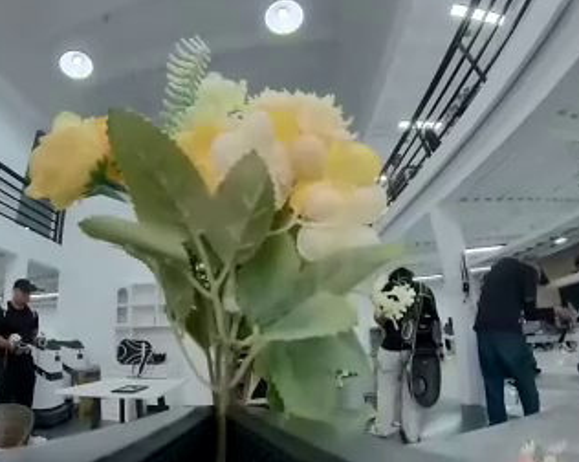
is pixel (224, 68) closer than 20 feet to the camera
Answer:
yes
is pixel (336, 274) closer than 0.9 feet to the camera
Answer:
yes
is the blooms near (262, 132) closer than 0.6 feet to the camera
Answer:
yes
